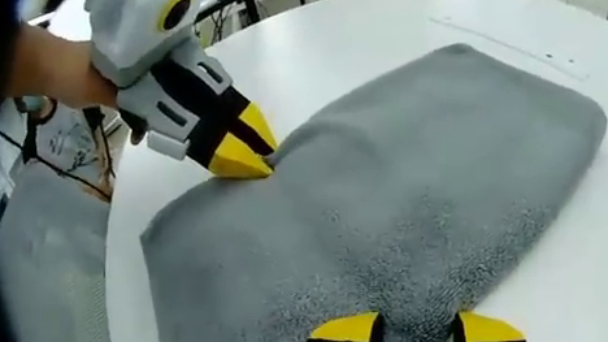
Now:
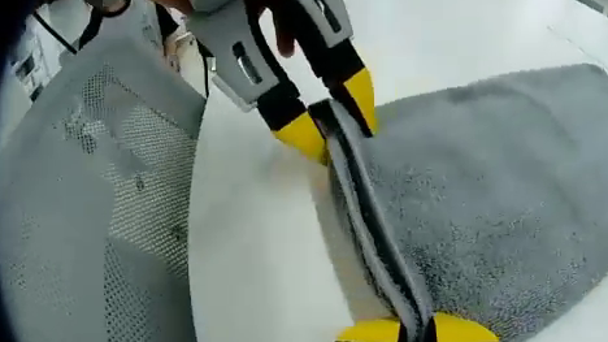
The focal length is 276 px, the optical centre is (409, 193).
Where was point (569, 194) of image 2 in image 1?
[375, 252]
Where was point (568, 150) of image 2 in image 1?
[385, 184]
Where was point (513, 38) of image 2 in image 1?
[373, 47]
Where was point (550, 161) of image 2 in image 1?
[353, 212]
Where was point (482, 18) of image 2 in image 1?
[345, 35]
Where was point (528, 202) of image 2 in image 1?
[315, 277]
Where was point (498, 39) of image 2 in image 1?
[352, 56]
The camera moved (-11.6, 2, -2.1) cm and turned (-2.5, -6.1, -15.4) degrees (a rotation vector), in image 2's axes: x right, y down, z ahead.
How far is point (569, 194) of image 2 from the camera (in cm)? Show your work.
Same point in image 1: (375, 252)
Lens distortion: too large to triangulate
Depth ≈ 16.2 cm
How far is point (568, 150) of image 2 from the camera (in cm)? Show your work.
Same point in image 1: (385, 184)
Lens distortion: too large to triangulate
Depth ≈ 18.5 cm
